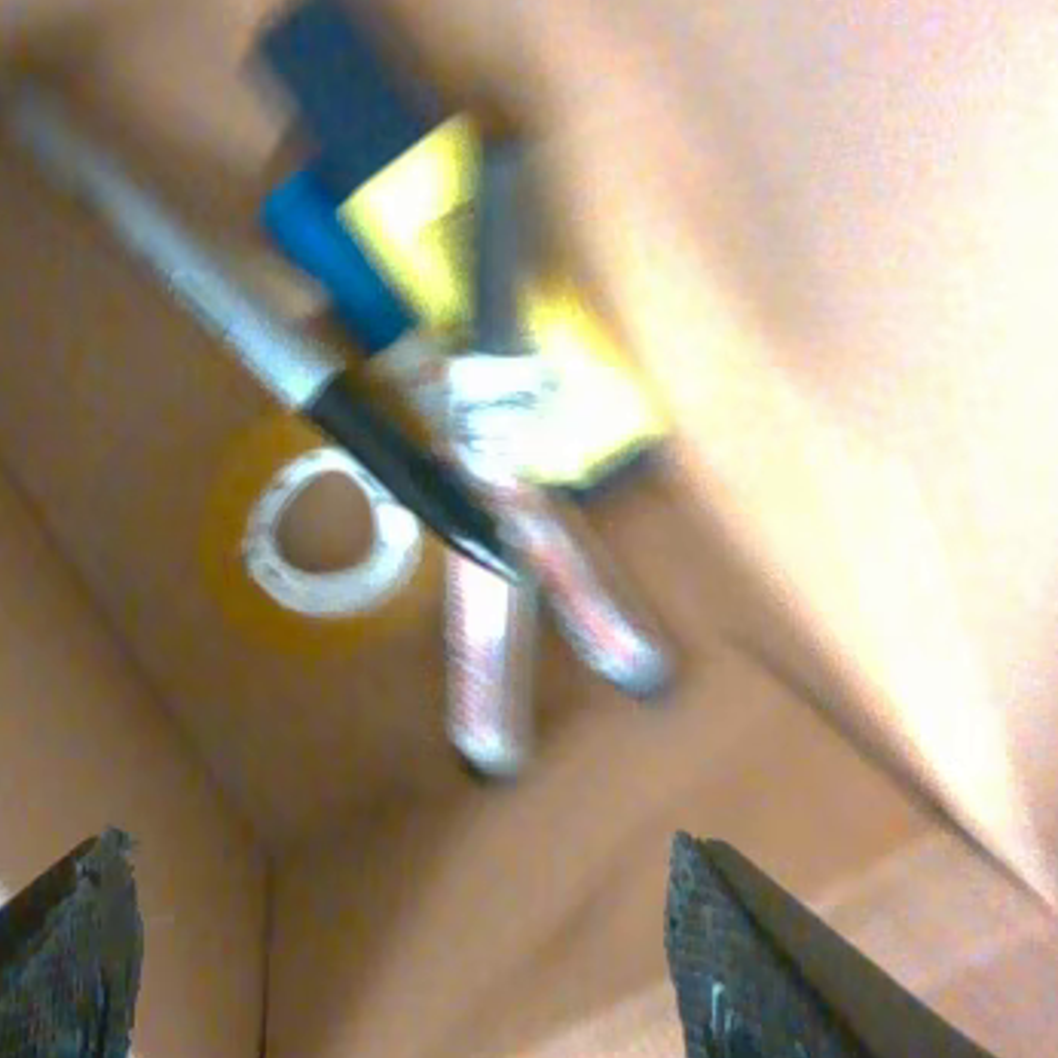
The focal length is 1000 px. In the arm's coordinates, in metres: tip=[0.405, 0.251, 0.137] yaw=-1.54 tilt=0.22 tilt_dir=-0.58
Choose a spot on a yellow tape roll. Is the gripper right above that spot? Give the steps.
Yellow tape roll: at (313, 542)
Where the gripper would land: (337, 521)
Gap right in the picture: about -0.006 m
Gap up in the picture: about -0.005 m
Picture right, in the arm's axes = (cos(yaw), sin(yaw)) = (cos(-1.54), sin(-1.54)) = (0.031, -1.000)
Picture up, in the arm's axes = (-sin(yaw), cos(yaw)) = (1.000, 0.031)
Move = gap right * picture right + gap up * picture up = -0.006 * (0.031, -1.000) + (-0.005) * (1.000, 0.031) = (-0.005, 0.006) m
Goal = tip + move = (0.405, 0.251) + (-0.005, 0.006) = (0.400, 0.257) m
Distance to move = sqrt((-0.005)^2 + 0.006^2) = 0.008 m
Lined up (within 0.02 m)? 0.008 < 0.02, so yes
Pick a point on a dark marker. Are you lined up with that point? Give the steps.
Dark marker: at (243, 322)
Where the gripper would land: (337, 521)
Gap right in the picture: about -0.020 m
Gap up in the picture: about 0.046 m
Picture right, in the arm's axes = (cos(yaw), sin(yaw)) = (cos(-1.54), sin(-1.54)) = (0.031, -1.000)
Picture up, in the arm's axes = (-sin(yaw), cos(yaw)) = (1.000, 0.031)
Move = gap right * picture right + gap up * picture up = -0.020 * (0.031, -1.000) + 0.046 * (1.000, 0.031) = (0.045, 0.021) m
Goal = tip + move = (0.405, 0.251) + (0.045, 0.021) = (0.450, 0.272) m
Distance to move = sqrt(0.045^2 + 0.021^2) = 0.050 m
Lined up (within 0.02 m)? 0.050 >= 0.02, so no
